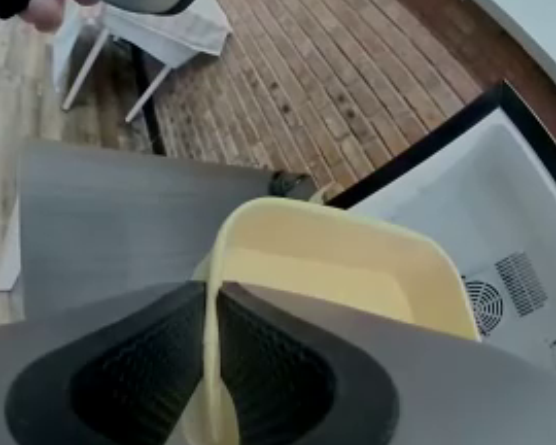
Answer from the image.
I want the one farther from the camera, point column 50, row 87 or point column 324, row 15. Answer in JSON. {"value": "point column 50, row 87"}
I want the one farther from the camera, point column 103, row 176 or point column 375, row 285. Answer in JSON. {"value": "point column 103, row 176"}
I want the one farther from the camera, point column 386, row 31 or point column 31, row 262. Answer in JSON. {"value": "point column 386, row 31"}
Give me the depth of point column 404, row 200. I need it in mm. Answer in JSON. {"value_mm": 398}
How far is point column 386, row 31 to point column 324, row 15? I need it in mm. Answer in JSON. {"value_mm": 240}
